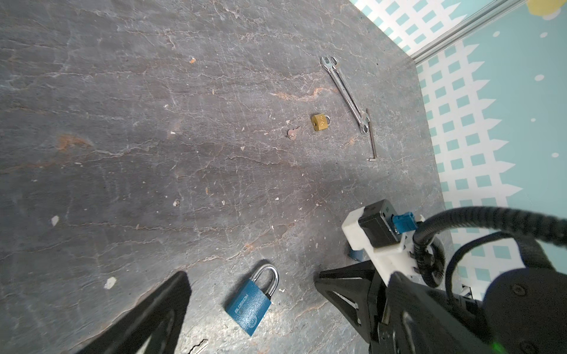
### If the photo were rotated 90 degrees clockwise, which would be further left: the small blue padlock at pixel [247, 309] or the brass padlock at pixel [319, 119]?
The small blue padlock.

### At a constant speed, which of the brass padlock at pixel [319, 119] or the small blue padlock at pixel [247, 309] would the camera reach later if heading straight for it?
The brass padlock.

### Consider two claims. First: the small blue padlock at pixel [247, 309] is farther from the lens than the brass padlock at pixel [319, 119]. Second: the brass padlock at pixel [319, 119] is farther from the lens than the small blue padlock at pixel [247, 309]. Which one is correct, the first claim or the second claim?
The second claim.

